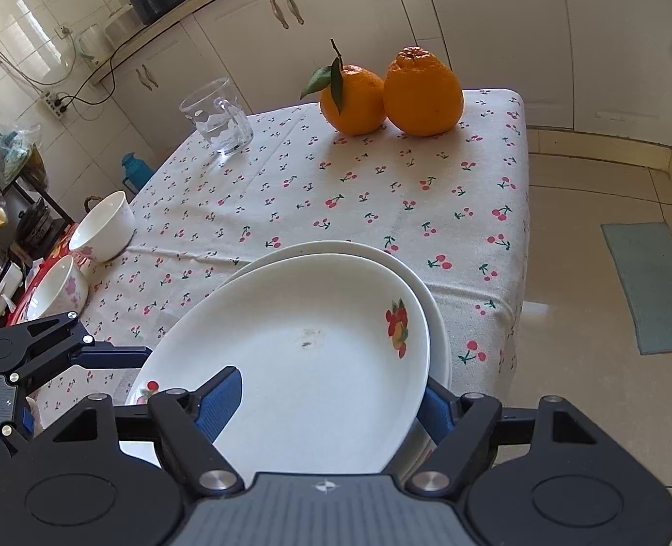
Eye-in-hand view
Estimate the camera's range to the point at (239, 47). No need to be exact. -> 1108 millimetres
Work out how far the point at (195, 30) is from the camera's viewpoint. No need to be exact. -> 1075 millimetres
Camera-to-point at (486, 140) range? No need to be exact. -> 309 millimetres
Could you estimate how far the point at (228, 153) is from the camera? No need to be exact. -> 482 millimetres
Relative to the camera, is the point at (564, 501) farther off than the point at (161, 38)? -> no
In this picture, how far from the camera is the point at (148, 419)? No need to be exact. -> 78 millimetres
